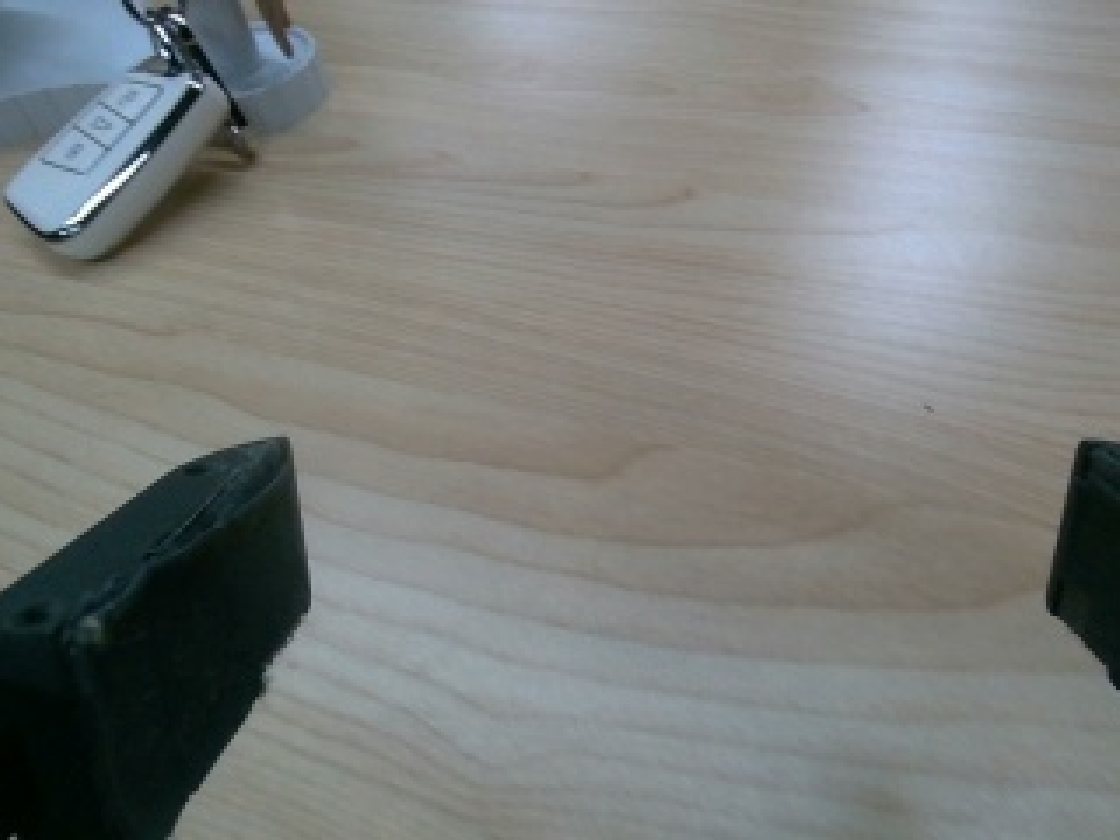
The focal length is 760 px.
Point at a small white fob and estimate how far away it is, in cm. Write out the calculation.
Location: (89, 187)
Opposite edges: (40, 236), (201, 75)
Span in the image = √((201 − 40)² + (236 − 75)²) = 228 px
Real span ≈ 6.4 cm
Distance from the camera = focal length × real span ÷ span in the image = 760 × 6.4 ÷ 228 = 21.3 cm
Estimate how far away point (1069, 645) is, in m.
0.14
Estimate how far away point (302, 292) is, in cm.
21.0
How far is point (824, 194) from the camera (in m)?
0.23
